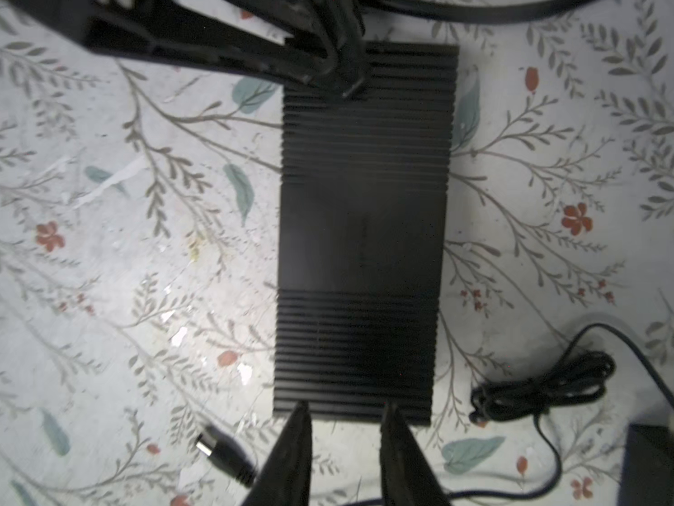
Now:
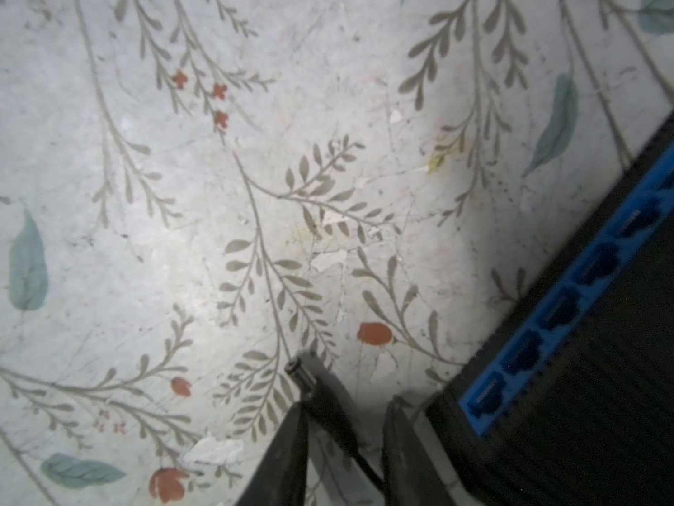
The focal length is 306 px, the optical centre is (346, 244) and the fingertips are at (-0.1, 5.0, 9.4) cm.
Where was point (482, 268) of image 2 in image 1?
[257, 286]
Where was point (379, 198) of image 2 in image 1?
[181, 291]
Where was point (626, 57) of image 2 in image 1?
[250, 131]
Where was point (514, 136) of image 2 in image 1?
[223, 212]
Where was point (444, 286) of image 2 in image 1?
[244, 308]
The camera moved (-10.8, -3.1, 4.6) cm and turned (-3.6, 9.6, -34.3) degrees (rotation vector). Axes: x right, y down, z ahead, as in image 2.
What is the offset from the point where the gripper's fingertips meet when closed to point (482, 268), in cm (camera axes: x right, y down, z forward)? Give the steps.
In image 1: (257, 286)
Lens distortion: small
With the camera's turn undone = (257, 286) rotated by (3.6, -9.6, 34.3) degrees = (198, 193)
Parallax in x = 198 - 482 = -284 px
Pixels from centre = 198 - 346 = -148 px
Depth = (focal length × move right - pixels from centre × move ahead) / parallax = (306 × (-10.8) - (-148) × 4.6) / (-284) = (-3304.8 - (-680.8)) / (-284) = -2624 / (-284) = 9.2 cm
Right of the camera = (x - centre x) × depth / focal length = (482 - 346) × 9.2 / 306 = 4.1 cm
Down from the camera = (y - centre y) × depth / focal length = (268 - 244) × 9.2 / 306 = 0.7 cm
From the fingertips = (right, down, depth) - fingertips = (4.1, 0.7, 9.2) - (-0.1, 5.0, 9.4) = (4.2, -4.3, -0.2) cm
Between the fingers? no
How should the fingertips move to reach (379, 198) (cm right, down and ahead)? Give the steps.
In image 1: (181, 291)
Lens distortion: small
With the camera's turn undone = (181, 291) rotated by (3.6, -9.6, 34.3) degrees = (118, 148)
Parallax in x = 118 - 379 = -261 px
Pixels from centre = 118 - 346 = -228 px
Depth = (focal length × move right - pixels from centre × move ahead) / parallax = (306 × (-10.8) - (-228) × 4.6) / (-261) = (-3304.8 - (-1048.8)) / (-261) = -2256 / (-261) = 8.6 cm
Right of the camera = (x - centre x) × depth / focal length = (379 - 346) × 8.6 / 306 = 0.9 cm
Down from the camera = (y - centre y) × depth / focal length = (198 - 244) × 8.6 / 306 = -1.3 cm
From the fingertips = (right, down, depth) - fingertips = (0.9, -1.3, 8.6) - (-0.1, 5.0, 9.4) = (1.0, -6.3, -0.8) cm
Between the fingers? no
